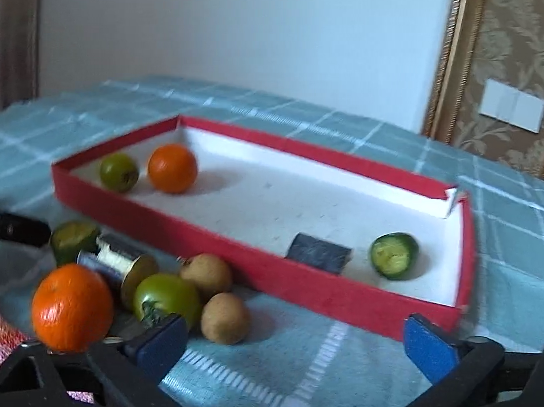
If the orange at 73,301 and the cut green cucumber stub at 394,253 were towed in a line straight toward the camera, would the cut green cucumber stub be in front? no
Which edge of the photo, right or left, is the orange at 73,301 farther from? right
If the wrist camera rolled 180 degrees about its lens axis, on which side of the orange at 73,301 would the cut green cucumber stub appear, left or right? left
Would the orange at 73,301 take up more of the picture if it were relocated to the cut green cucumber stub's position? no
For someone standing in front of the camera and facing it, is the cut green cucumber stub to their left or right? left
